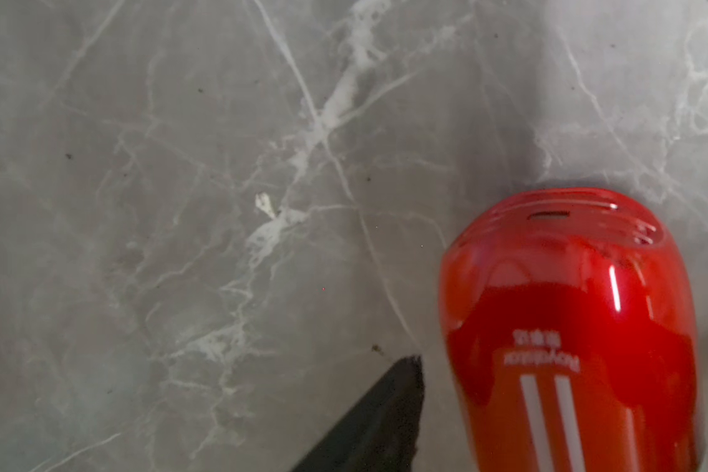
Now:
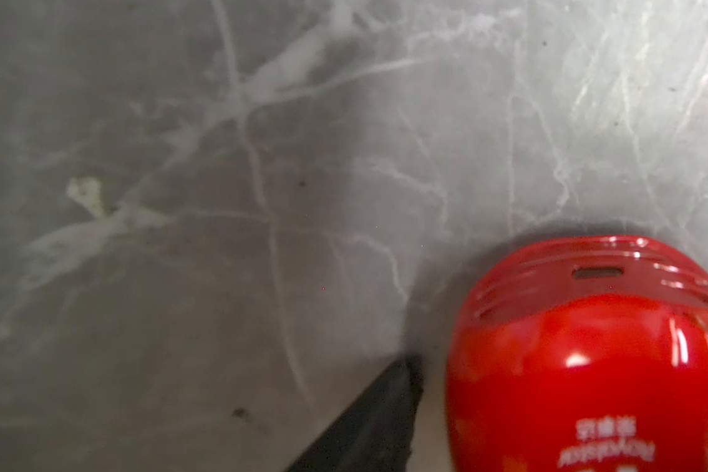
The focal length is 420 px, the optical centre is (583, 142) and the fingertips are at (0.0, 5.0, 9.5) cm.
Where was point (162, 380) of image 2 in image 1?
[328, 324]
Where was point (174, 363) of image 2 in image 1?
[332, 312]
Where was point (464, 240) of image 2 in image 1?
[481, 207]
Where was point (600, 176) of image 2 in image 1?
[572, 136]
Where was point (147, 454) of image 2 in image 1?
[333, 375]
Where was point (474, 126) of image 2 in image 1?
[464, 115]
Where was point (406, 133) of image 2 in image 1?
[421, 130]
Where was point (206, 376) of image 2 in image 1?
[351, 321]
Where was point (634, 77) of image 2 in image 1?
[575, 43]
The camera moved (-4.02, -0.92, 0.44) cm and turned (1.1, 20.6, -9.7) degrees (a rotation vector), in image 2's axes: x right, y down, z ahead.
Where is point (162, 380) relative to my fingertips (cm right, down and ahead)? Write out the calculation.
In image 1: (328, 324)
Lens distortion: small
Corrected for the turn = (328, 324) rotated by (-1.1, -20.6, 9.7) degrees = (-3, 329)
Parallax in x = -3 - 162 = -165 px
Pixels from centre = -3 - 583 = -586 px
Depth = (focal length * move right - pixels from centre * move ahead) / parallax = (420 * (-4.02) - (-586) * 0.44) / (-165) = (-1688.4 - (-257.84)) / (-165) = -1430.56 / (-165) = 8.7 cm
Right of the camera: about -8.7 cm
Down from the camera: about 4.6 cm
Offset = (right, down, depth) - fingertips = (-8.7, 4.6, 8.7) - (0.0, 5.0, 9.5) = (-8.7, -0.4, -0.8) cm
If I closed now, would that point be between the fingertips? no
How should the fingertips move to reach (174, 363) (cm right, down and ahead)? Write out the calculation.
In image 1: (332, 312)
Lens distortion: small
Corrected for the turn = (332, 312) rotated by (-1.1, -20.6, 9.7) degrees = (9, 312)
Parallax in x = 9 - 174 = -165 px
Pixels from centre = 9 - 583 = -574 px
Depth = (focal length * move right - pixels from centre * move ahead) / parallax = (420 * (-4.02) - (-574) * 0.44) / (-165) = (-1688.4 - (-252.56)) / (-165) = -1435.84 / (-165) = 8.7 cm
Right of the camera: about -8.5 cm
Down from the camera: about 4.3 cm
Offset = (right, down, depth) - fingertips = (-8.5, 4.3, 8.7) - (0.0, 5.0, 9.5) = (-8.5, -0.7, -0.8) cm
If I closed now, would that point be between the fingertips? no
